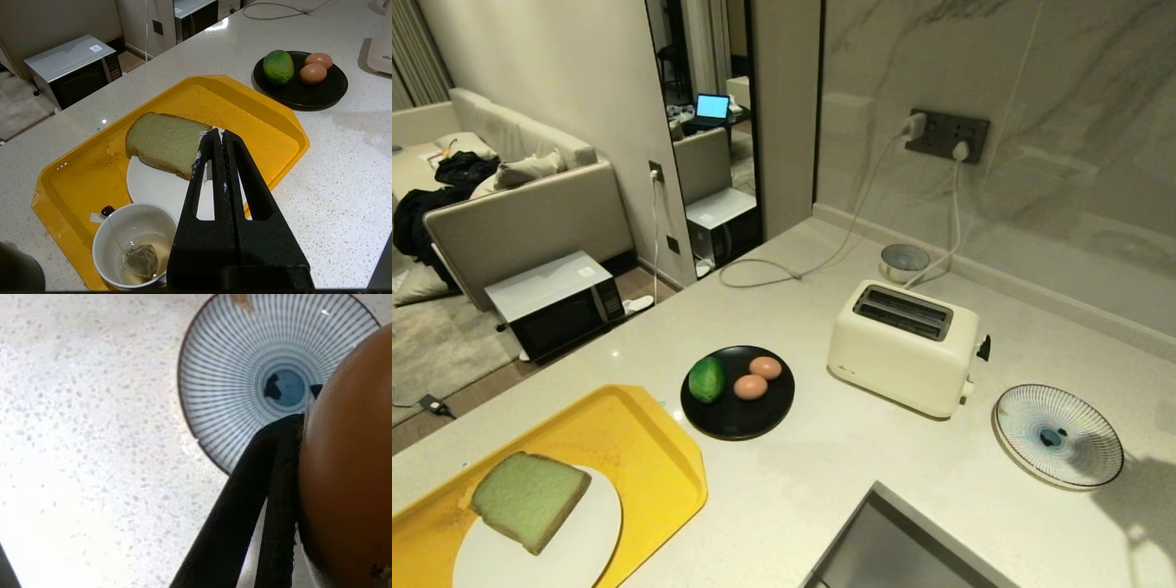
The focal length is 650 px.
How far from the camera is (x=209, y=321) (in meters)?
0.491

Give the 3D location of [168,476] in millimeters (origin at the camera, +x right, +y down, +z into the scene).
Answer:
(-18, 26, 492)

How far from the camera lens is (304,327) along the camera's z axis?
50.0 centimetres

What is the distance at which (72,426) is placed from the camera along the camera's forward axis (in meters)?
0.491

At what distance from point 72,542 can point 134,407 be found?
10.4 cm

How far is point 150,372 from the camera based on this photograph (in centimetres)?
50.0

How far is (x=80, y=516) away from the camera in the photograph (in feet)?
1.587

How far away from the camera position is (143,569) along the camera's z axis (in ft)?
1.581

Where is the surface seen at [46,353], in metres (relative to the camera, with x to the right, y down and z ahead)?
(-0.100, -0.061, 0.495)

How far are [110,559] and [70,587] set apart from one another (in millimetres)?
32

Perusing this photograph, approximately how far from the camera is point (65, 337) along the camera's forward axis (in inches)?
19.57

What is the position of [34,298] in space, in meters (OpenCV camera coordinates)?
(-0.108, -0.099, 0.499)

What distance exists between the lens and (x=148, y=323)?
0.504 meters

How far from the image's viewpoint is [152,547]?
0.484 meters
